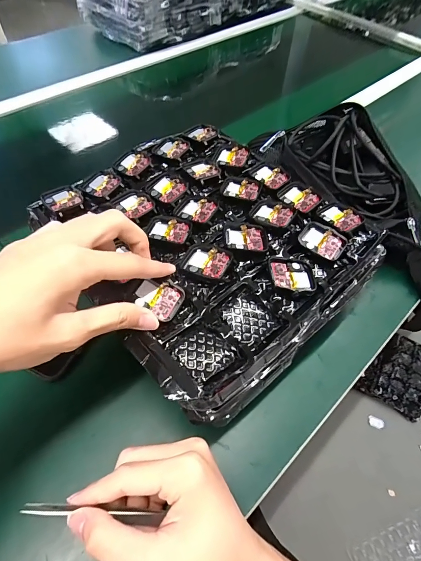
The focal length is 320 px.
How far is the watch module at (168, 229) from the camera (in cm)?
31.9
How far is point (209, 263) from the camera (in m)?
0.288
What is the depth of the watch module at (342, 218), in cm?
33.4
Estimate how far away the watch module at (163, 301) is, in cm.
27.0
